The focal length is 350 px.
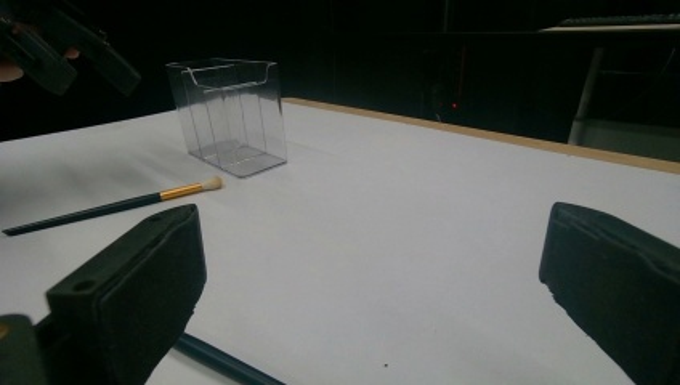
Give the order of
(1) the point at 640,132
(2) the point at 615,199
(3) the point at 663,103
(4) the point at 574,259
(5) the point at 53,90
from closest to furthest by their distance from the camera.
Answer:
(4) the point at 574,259 < (5) the point at 53,90 < (2) the point at 615,199 < (1) the point at 640,132 < (3) the point at 663,103

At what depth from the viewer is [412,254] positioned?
22.3cm

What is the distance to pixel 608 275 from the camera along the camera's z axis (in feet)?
0.21

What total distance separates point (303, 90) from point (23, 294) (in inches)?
56.09

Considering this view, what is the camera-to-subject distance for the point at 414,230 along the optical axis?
24.7 centimetres

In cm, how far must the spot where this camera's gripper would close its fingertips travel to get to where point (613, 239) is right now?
6.4

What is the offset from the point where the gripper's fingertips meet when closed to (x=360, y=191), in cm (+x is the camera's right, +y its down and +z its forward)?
(0.9, -0.7, 19.4)

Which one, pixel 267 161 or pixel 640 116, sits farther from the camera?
pixel 640 116

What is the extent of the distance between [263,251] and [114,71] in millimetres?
233

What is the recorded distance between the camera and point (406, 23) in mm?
1595

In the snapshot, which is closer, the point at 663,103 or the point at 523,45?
the point at 523,45

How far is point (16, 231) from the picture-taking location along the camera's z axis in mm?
262

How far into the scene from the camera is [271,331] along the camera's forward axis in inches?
6.71

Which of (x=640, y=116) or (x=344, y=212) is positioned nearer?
(x=344, y=212)

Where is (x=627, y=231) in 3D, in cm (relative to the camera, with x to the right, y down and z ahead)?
(5.5, 0.8, 6.6)

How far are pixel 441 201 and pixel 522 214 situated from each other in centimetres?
5.9

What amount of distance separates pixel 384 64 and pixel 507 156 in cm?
141.3

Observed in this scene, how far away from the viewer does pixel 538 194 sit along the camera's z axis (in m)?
0.29

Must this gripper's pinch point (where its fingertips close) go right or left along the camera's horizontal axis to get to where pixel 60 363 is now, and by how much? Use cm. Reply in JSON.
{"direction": "left", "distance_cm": 4.9}

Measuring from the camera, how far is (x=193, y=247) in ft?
0.26

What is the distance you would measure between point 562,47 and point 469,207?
3.130 ft

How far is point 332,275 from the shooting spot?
0.681 feet

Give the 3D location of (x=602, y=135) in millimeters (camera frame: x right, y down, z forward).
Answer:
(1078, -233, 1419)

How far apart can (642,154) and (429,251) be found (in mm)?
1604

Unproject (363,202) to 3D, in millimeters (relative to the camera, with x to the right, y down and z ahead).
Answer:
(20, 9, 288)

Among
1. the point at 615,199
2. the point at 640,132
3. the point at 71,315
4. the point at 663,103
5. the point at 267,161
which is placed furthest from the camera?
the point at 663,103

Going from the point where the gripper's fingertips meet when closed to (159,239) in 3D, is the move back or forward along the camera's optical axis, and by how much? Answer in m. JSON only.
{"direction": "back", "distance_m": 0.045}
